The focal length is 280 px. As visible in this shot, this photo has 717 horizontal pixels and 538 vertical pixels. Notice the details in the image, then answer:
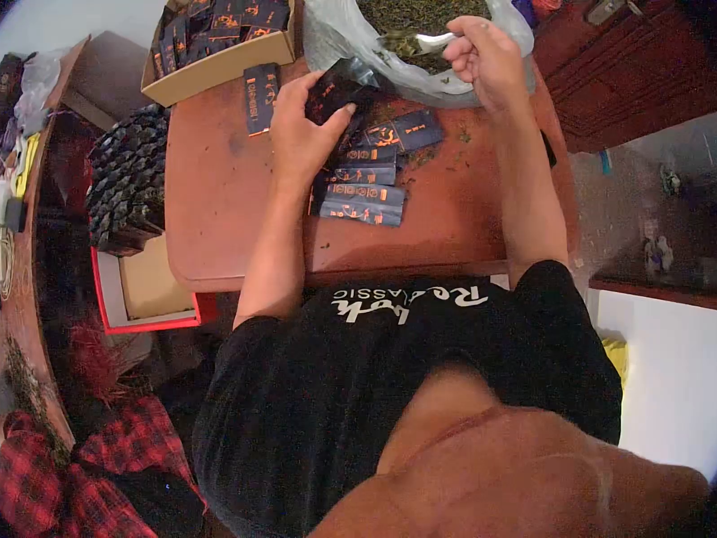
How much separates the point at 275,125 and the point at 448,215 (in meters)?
0.270

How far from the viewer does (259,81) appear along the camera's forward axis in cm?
35.4

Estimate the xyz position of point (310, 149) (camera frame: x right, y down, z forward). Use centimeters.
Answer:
(-5.4, -13.6, 28.8)

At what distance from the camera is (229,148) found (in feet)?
1.218

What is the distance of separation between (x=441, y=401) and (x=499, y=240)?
309 mm

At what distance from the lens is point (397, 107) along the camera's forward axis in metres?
0.374

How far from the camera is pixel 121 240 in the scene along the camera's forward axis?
466 mm

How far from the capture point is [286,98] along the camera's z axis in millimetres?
266

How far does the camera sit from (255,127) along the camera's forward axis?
373 millimetres

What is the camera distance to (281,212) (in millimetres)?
316

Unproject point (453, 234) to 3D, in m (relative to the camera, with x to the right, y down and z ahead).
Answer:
(0.143, -0.051, 0.395)

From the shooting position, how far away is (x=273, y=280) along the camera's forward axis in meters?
0.338

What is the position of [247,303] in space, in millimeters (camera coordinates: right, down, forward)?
(-150, 47, 348)

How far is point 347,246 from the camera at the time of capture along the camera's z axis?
0.395 metres
